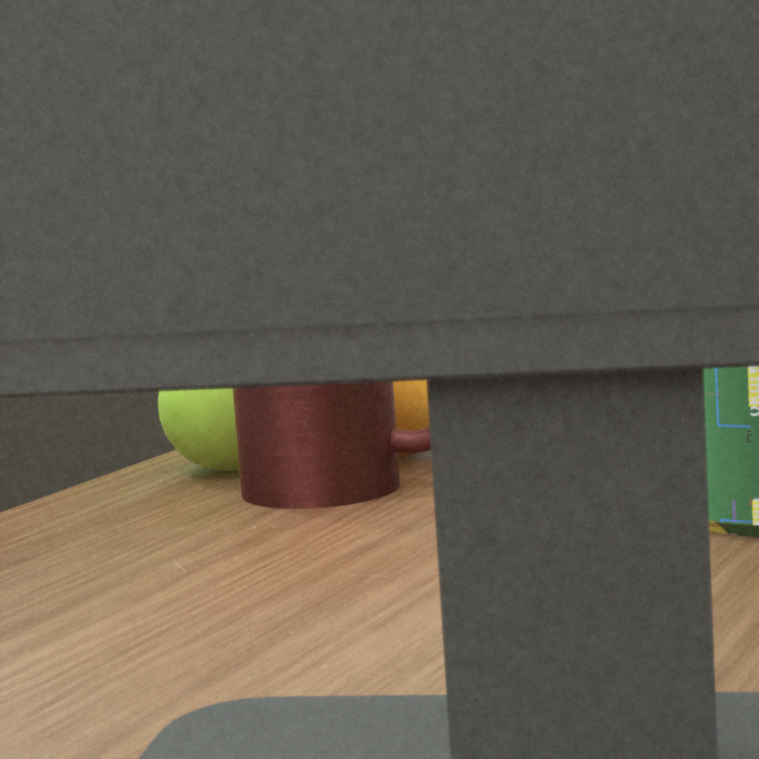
Prompt: Depth estimate for point (x=69, y=716), please. Answer in a sentence.
Response: Seen from the camera, point (x=69, y=716) lies at a depth of 45 centimetres.

Prompt: depth of point (x=417, y=105)
Answer in a sentence.
Response: The camera is separated from point (x=417, y=105) by 31 centimetres.

Prompt: What distance is point (x=689, y=329) from the camera at? Answer in a sentence.
Response: Point (x=689, y=329) has a depth from the camera of 31 centimetres.

Prompt: between point (x=259, y=500) and point (x=502, y=445) which is further from camera
Answer in a sentence.
Response: Comparing point (x=502, y=445) and point (x=259, y=500), the more distant object is point (x=259, y=500).

Prompt: Tell me how far into the scene point (x=587, y=155) sits, measured from the camera. Answer in a sentence.
Response: Relative to the camera, point (x=587, y=155) sits at a depth of 30 centimetres.

